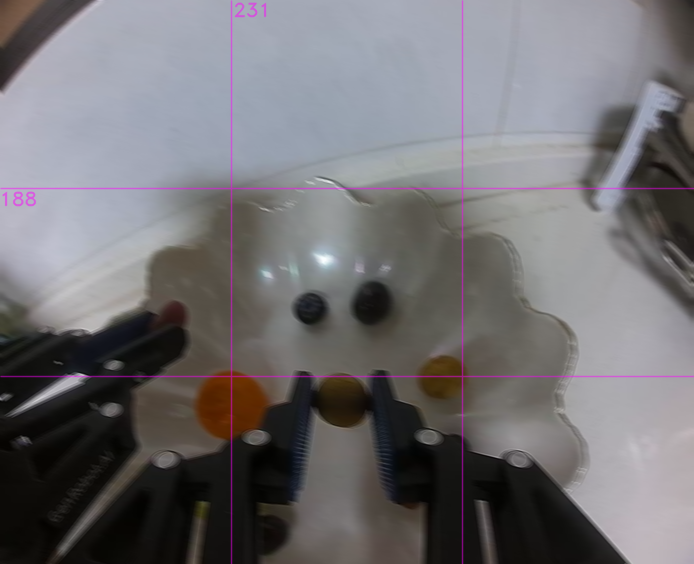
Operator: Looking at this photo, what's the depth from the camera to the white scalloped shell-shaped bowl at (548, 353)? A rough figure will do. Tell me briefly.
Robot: About 5 inches.
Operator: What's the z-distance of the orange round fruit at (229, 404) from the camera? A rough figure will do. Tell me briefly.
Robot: Somewhere near 6 inches.
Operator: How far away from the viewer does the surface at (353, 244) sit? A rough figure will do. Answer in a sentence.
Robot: The camera is 8 inches from the surface at (353, 244).
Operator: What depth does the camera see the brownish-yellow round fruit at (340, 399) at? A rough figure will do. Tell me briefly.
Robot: 4 inches, roughly.
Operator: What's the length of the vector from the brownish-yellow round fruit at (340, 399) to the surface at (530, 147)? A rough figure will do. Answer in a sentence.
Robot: I get 11 inches.
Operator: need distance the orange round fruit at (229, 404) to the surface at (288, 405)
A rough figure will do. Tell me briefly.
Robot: ~3 inches
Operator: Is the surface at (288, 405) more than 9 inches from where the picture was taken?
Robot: no
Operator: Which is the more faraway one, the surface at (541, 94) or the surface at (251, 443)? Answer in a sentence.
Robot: The more distant is the surface at (541, 94).
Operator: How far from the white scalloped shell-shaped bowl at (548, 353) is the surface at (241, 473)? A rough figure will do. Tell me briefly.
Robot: Roughly 6 inches in a straight line.
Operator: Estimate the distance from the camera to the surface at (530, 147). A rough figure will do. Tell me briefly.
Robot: Roughly 9 inches.
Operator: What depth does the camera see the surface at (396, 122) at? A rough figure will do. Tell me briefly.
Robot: 8 inches.
